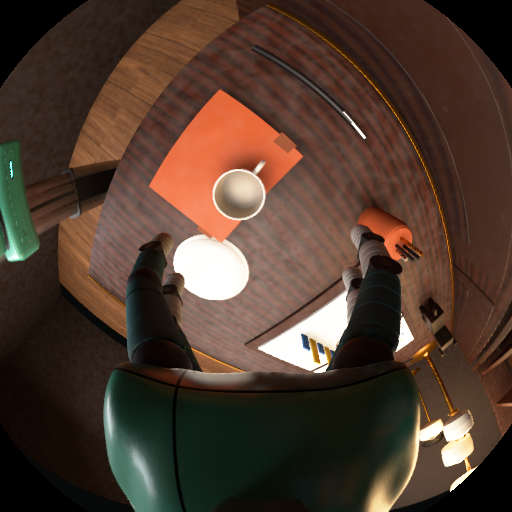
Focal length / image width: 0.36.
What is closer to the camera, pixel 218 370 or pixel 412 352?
pixel 412 352

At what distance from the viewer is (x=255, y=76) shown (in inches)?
12.10

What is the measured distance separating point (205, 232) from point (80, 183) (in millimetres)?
629

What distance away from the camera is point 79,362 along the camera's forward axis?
1581mm

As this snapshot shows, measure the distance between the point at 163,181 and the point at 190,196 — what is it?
3.56 inches

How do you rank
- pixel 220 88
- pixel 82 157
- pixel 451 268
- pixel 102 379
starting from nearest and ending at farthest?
pixel 220 88 → pixel 451 268 → pixel 82 157 → pixel 102 379

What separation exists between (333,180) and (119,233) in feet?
2.34

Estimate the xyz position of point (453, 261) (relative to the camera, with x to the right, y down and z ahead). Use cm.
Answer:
(101.4, 2.8, 55.4)

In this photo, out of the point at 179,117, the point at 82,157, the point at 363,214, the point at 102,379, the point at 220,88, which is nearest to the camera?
the point at 220,88

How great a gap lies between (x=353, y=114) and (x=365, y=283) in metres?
0.52

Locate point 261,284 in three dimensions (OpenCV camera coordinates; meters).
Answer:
(0.019, 0.096, 0.617)

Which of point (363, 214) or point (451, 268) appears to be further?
point (451, 268)

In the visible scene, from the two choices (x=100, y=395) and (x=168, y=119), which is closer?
(x=168, y=119)

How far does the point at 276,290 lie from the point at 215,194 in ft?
1.28

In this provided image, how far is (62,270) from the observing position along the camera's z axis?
1.65 metres

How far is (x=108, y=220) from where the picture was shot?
505 millimetres

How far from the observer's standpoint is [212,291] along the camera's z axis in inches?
24.27

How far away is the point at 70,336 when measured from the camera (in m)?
1.71

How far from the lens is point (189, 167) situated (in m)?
0.41

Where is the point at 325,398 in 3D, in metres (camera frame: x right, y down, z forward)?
(0.013, 0.026, 0.025)

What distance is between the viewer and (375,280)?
0.203ft

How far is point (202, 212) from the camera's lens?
0.47 metres

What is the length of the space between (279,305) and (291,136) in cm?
55.6
